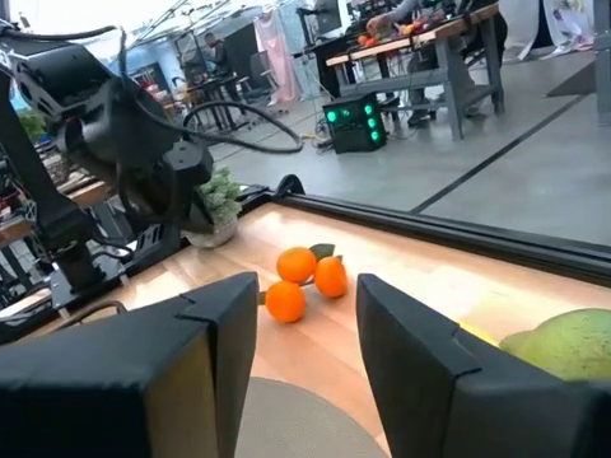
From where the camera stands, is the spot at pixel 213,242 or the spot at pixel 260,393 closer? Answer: the spot at pixel 260,393
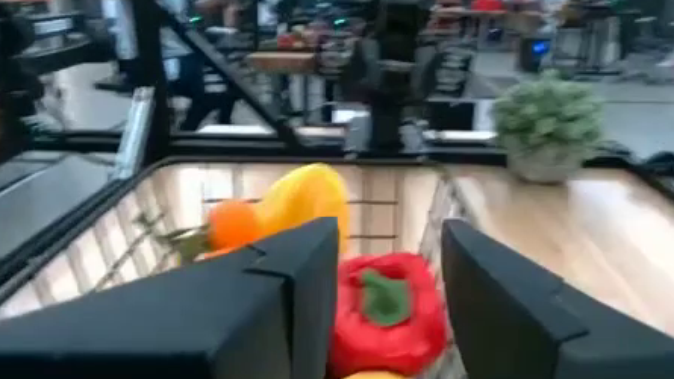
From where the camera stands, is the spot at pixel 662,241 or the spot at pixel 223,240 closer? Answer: the spot at pixel 223,240
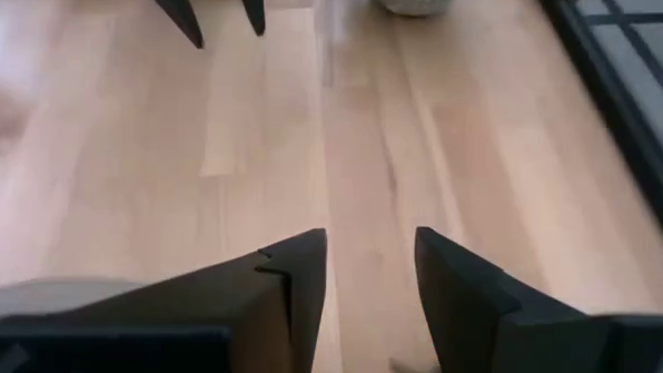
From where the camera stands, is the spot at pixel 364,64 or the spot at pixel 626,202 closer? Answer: the spot at pixel 626,202
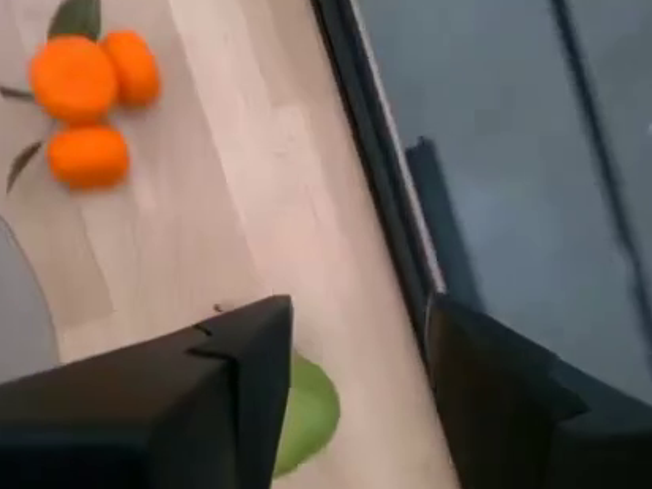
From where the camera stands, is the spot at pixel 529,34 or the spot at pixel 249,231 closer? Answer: the spot at pixel 249,231
